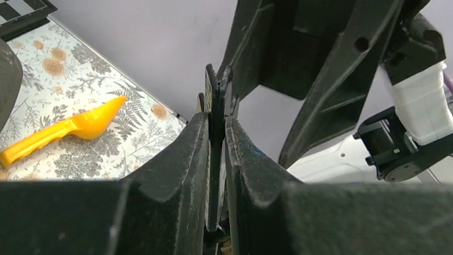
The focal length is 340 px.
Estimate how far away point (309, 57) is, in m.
0.23
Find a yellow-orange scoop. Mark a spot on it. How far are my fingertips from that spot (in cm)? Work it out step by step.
Where the fingertips would meet: pixel (216, 123), depth ~ 14.9 cm
Yellow-orange scoop: pixel (87, 125), depth ~ 54.1 cm
Ahead = object depth - fingertip depth = 54.1 - 14.9 = 39.2 cm
Right of the fingertips ~ -21.1 cm
Down from the fingertips ~ 5.2 cm
Distance = sqrt(ahead**2 + right**2 + down**2) = sqrt(39.2**2 + (-21.1)**2 + 5.2**2) = 44.8 cm
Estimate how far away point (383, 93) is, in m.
0.77
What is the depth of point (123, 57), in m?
0.78
